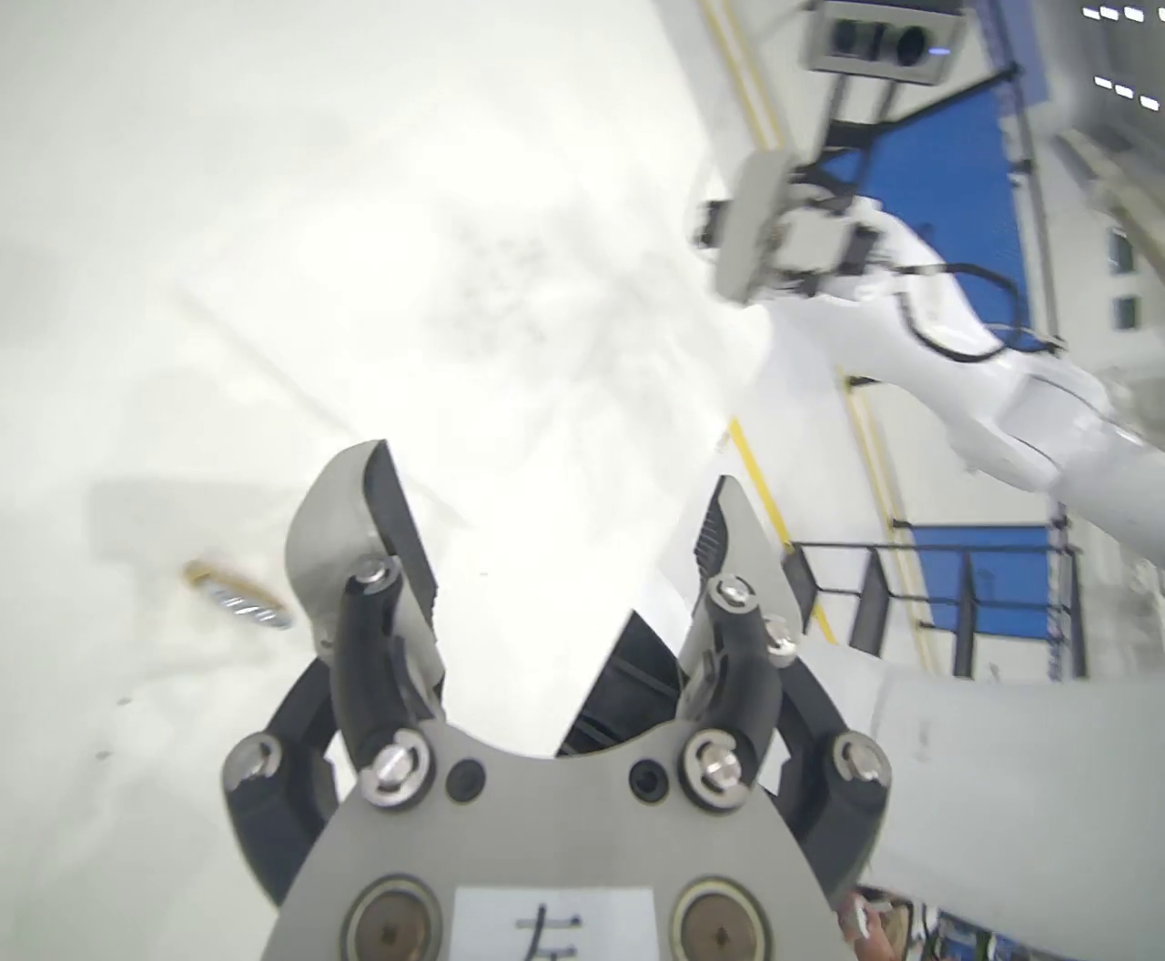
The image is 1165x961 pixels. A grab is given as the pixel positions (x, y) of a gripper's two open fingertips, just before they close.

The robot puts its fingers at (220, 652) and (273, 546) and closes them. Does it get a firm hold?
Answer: Yes

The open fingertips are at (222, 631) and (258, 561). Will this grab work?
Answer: Yes

